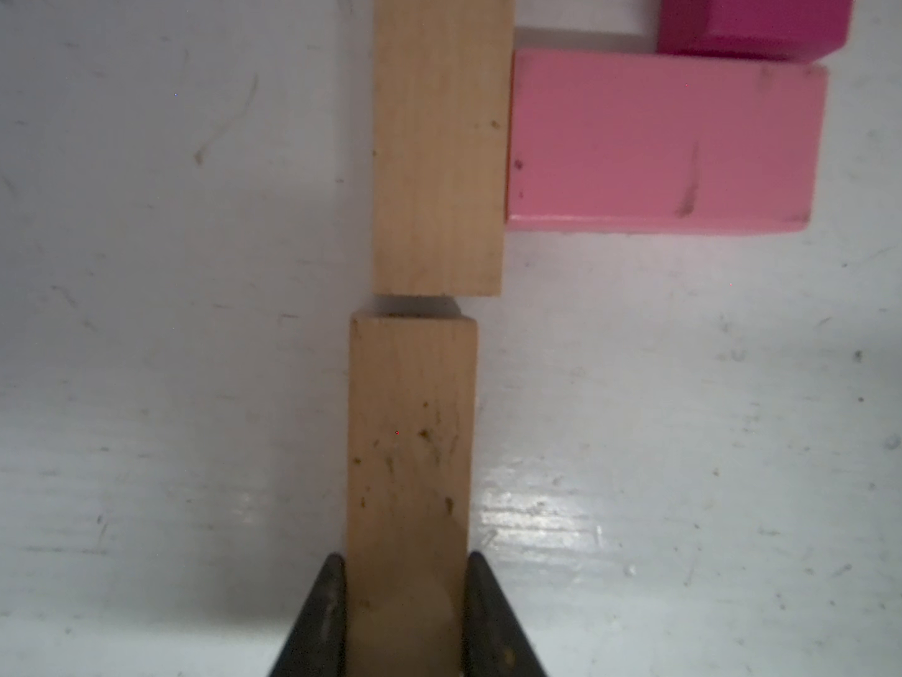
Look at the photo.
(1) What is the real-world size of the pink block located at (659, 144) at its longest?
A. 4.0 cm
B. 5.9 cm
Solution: B
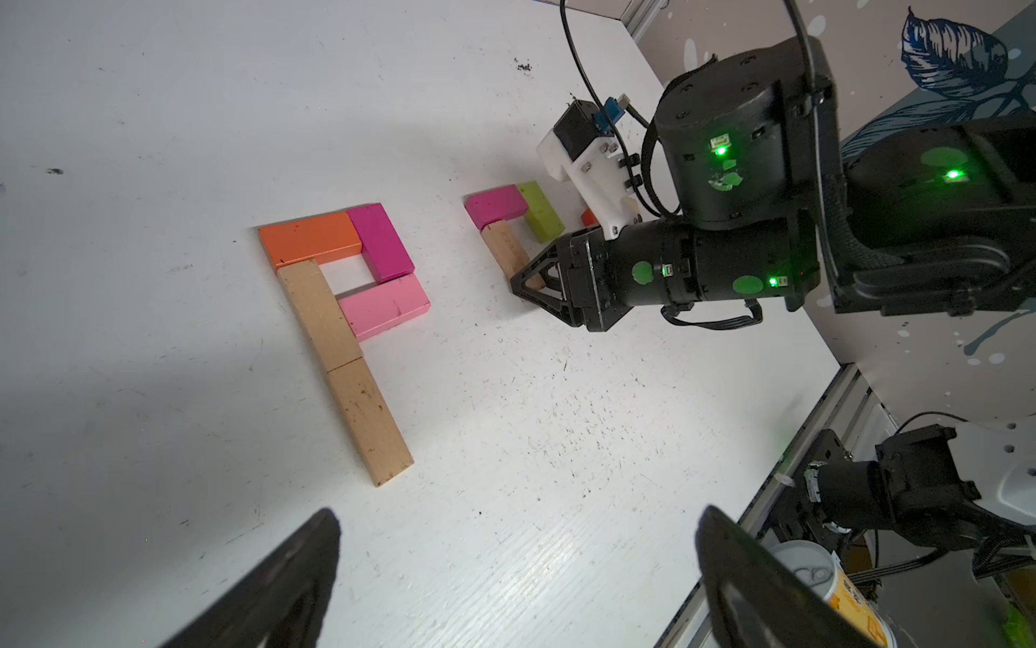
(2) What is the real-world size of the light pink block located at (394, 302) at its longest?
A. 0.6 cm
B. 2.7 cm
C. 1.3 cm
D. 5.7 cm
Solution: D
